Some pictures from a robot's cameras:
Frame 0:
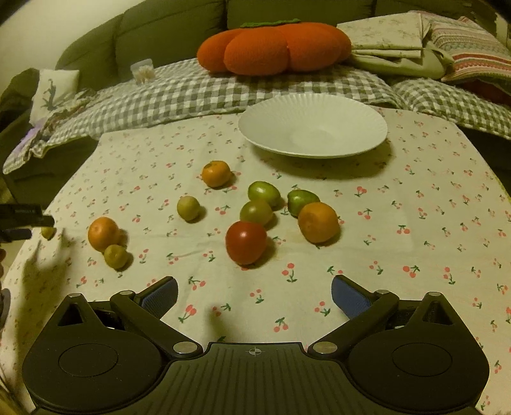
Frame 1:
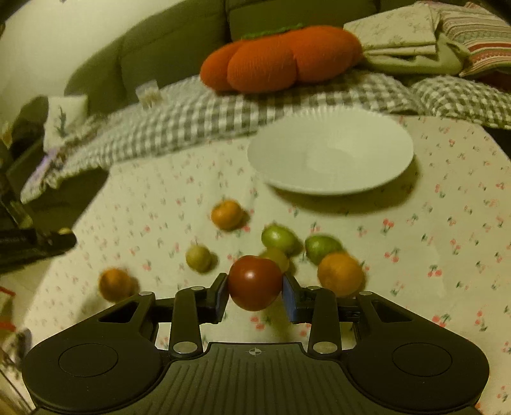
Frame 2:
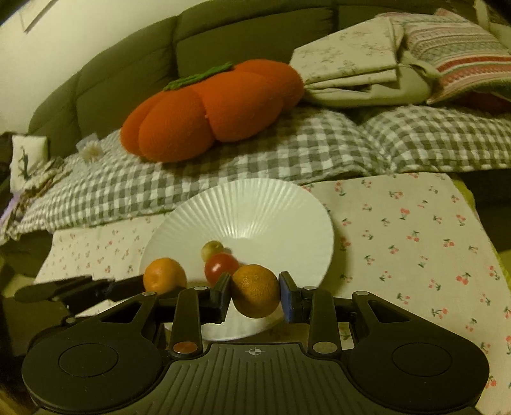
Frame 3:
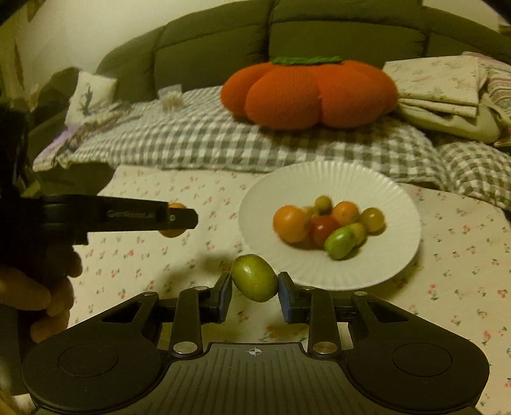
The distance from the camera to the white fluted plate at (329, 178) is 327 mm.
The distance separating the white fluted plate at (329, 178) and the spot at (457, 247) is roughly 209 mm.
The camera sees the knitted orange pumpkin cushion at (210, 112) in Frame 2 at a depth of 315 mm.
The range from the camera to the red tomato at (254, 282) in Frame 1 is 127 mm.
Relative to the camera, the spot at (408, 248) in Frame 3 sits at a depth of 203 mm.
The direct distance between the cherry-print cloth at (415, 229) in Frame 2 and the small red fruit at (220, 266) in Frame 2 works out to 219 mm.
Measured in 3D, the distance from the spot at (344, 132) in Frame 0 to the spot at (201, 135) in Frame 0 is 238 mm.
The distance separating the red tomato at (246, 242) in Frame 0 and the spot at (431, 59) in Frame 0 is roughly 635 mm.
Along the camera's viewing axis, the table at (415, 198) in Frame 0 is 234 mm out.
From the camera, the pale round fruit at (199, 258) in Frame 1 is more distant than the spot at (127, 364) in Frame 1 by 184 mm.
